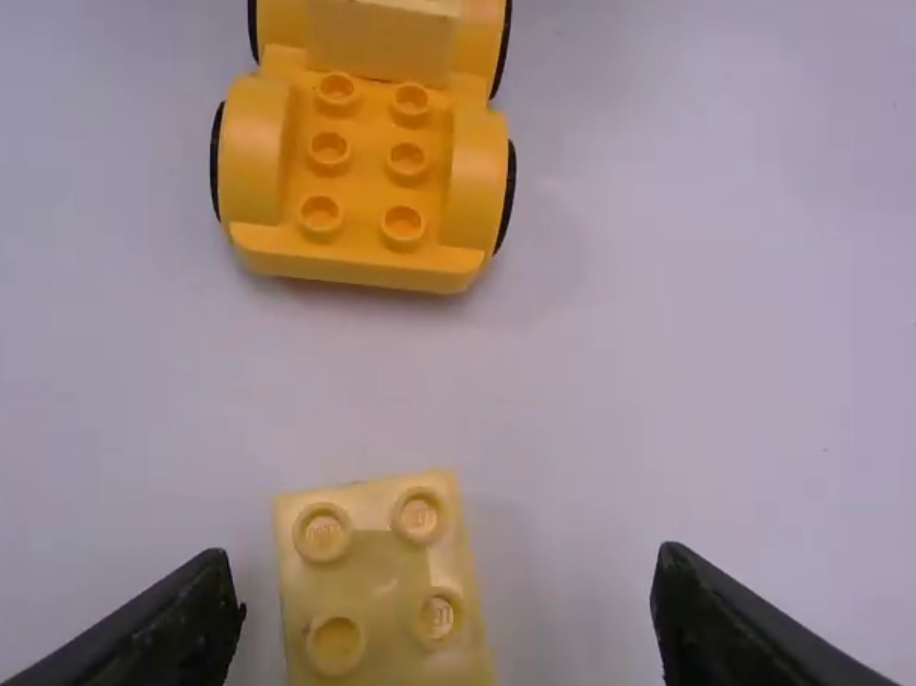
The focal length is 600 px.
**Question:** Is the small yellow block at 398,38 still farther away than 50 millimeters along the line the tool tip is pointing? True or false?
**Answer:** True

**Question:** What's the left-right separation from the fingertips to the black wheel at 511,171? Reply in plain English.
**Answer:** The arm's lateral step to align the jaws with the black wheel at 511,171 is 14 millimeters right.

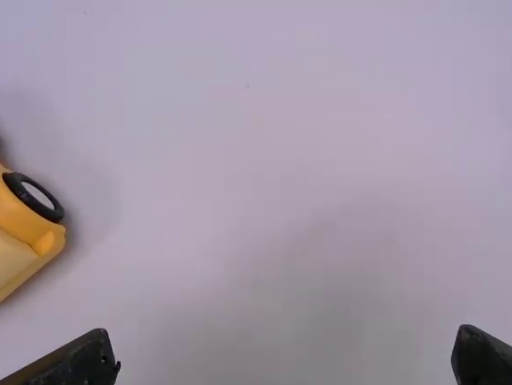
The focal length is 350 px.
**Question:** Is the car still farther away than 20 millimeters along the line the tool tip is pointing? True or false?
**Answer:** True

**Question:** What's the left-right separation from the fingertips to the car? Reply in plain English.
**Answer:** The arm's lateral step to align the jaws with the car is 99 millimeters left.

